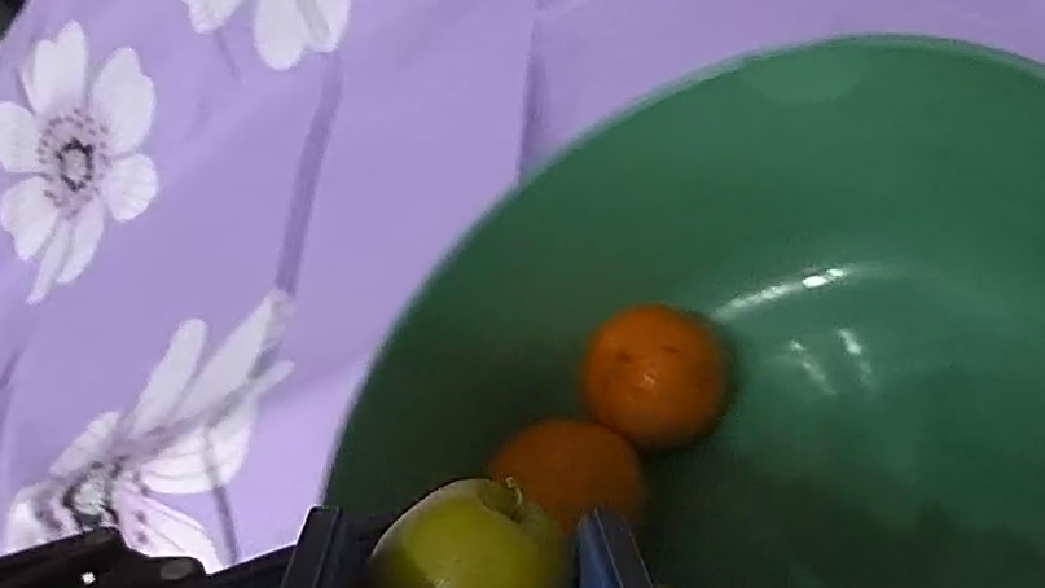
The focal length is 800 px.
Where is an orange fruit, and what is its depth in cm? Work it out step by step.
Location: (654, 380)
Endpoints: (580, 376), (725, 376)
Size in pixels = 725 − 580 = 145 px
Actual size ≈ 4.2 cm
Distance = focal length × actual size ÷ size in pixels = 800 × 4.2 ÷ 145 = 23.2 cm
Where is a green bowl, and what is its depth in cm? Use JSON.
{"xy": [978, 479], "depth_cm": 16.9}
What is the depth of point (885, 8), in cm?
29.1
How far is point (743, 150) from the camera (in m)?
0.213
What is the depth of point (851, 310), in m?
0.214
